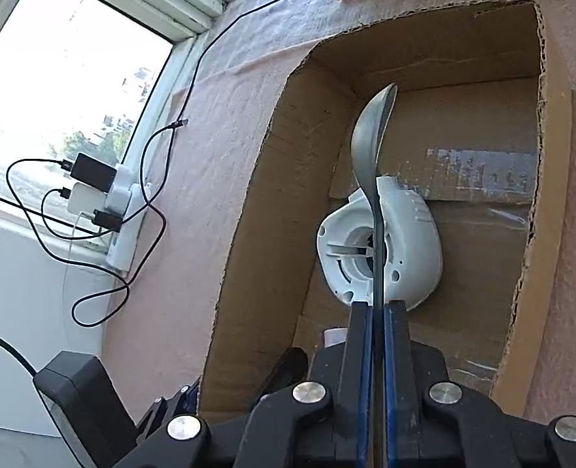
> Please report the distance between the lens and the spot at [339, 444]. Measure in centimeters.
7.0cm.
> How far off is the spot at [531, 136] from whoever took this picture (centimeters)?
17.6cm.
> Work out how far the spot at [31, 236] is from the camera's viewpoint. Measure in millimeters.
494mm.
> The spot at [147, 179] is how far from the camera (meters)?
0.590m.
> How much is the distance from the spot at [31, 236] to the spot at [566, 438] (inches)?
24.0in.
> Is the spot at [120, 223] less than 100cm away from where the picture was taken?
Yes.
